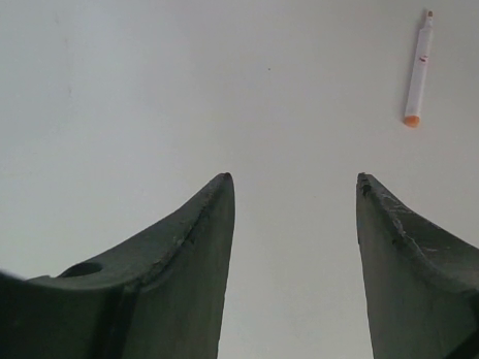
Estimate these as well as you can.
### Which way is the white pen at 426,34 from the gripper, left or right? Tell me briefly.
Right!

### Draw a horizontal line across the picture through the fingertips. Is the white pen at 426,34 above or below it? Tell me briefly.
In the picture, the white pen at 426,34 is above the fingertips.

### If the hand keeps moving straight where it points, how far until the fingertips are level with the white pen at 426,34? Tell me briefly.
Still 9.3 in.

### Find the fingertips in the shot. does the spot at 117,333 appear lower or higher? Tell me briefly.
The spot at 117,333 is lower in the shot.

